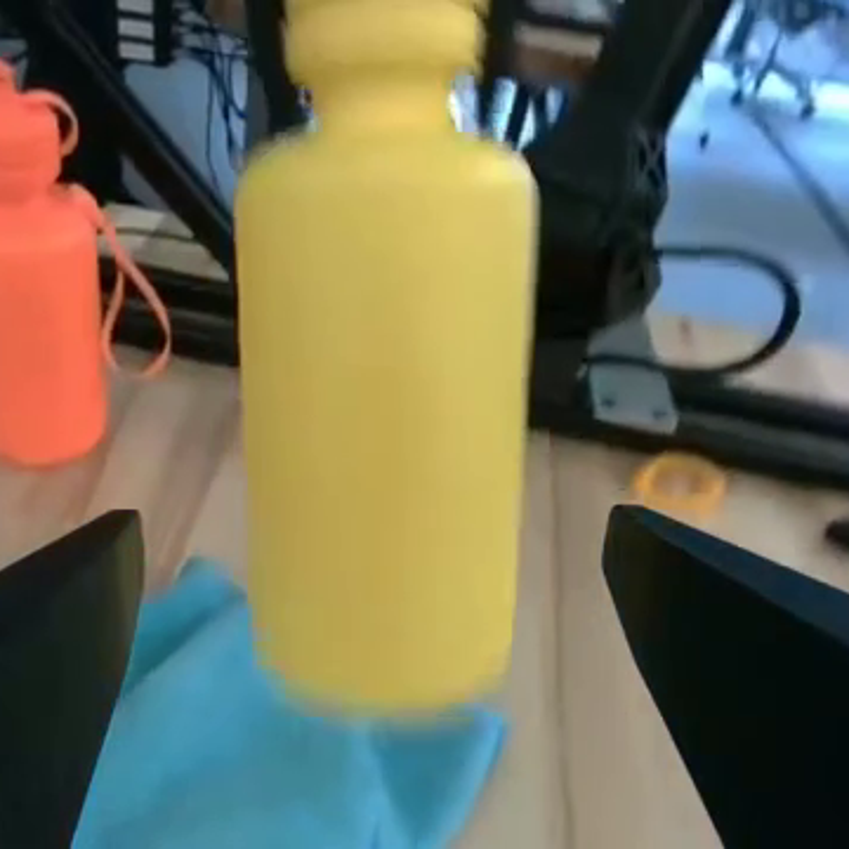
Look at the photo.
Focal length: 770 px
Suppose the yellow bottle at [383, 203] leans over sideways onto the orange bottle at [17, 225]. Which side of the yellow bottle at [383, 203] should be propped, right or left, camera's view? Left.
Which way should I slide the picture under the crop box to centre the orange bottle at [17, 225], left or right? Right.
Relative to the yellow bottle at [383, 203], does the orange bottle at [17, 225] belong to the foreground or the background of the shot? The background.
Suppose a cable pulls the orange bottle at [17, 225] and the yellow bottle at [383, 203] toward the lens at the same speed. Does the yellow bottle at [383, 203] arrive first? Yes.
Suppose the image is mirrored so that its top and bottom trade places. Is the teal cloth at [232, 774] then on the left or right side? Left.
